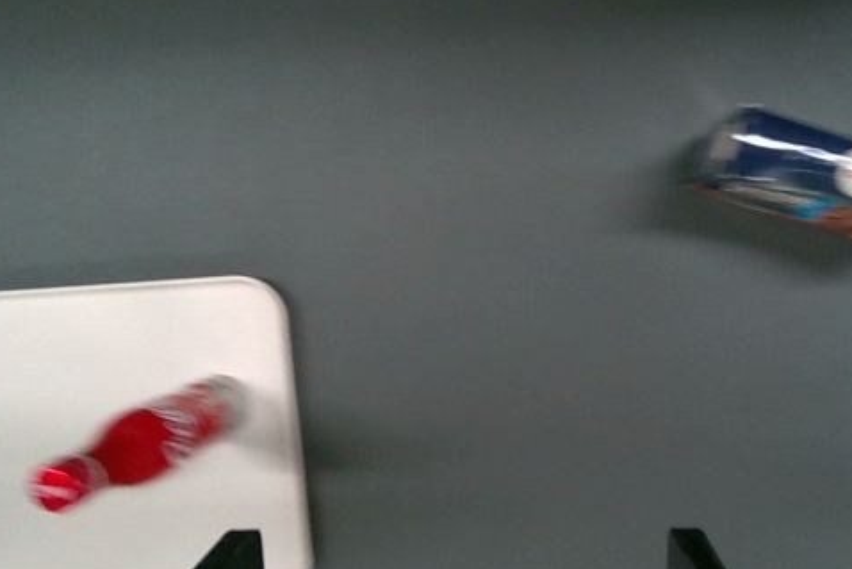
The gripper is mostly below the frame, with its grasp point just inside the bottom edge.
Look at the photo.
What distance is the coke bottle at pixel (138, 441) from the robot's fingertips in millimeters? 346 mm
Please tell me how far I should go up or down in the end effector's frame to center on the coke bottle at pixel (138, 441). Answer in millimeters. 65 mm down
